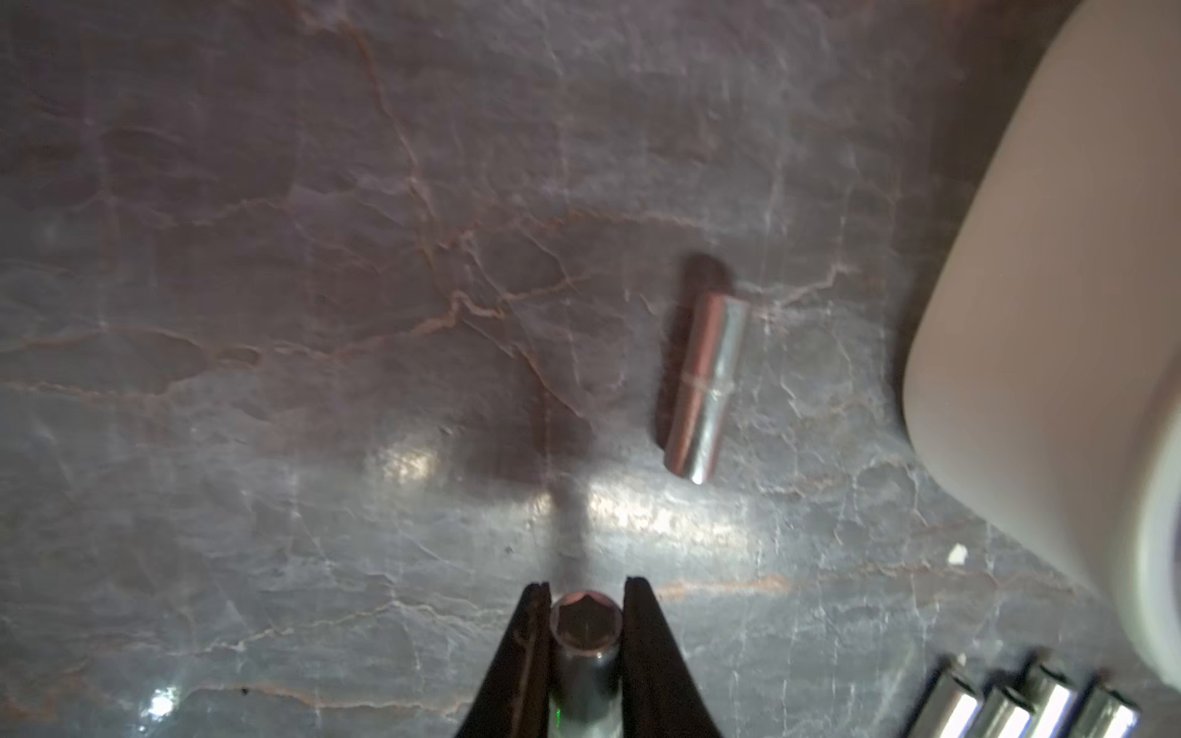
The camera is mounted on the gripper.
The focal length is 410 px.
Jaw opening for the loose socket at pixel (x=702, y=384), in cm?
Around 1.4 centimetres, I'd say.
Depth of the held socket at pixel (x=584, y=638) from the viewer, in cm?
I'd say 7.9 centimetres.
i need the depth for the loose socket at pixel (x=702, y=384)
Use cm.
About 10.9 centimetres from the camera.
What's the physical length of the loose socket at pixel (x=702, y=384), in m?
Maybe 0.048 metres.
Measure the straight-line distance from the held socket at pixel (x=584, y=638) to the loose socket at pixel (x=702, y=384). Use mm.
It comes to 62 millimetres.
